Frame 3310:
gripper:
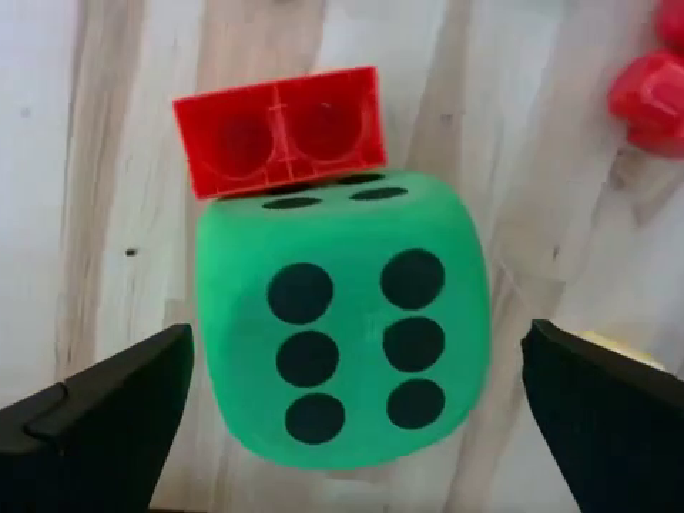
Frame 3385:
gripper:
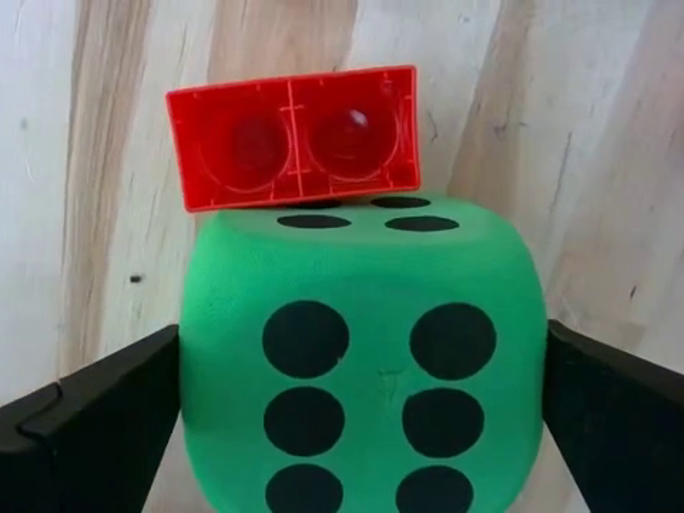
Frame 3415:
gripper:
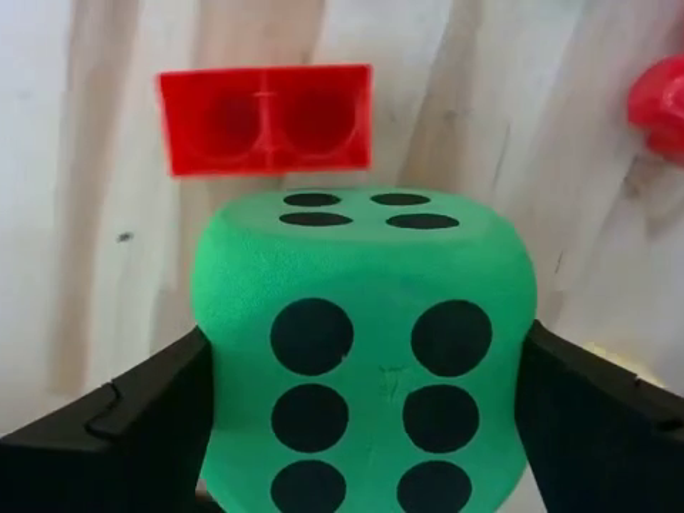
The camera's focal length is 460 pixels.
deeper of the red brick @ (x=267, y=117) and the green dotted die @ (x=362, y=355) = the red brick
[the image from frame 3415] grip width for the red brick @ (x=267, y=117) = 31 millimeters
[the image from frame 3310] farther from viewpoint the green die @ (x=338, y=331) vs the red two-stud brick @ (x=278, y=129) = the red two-stud brick
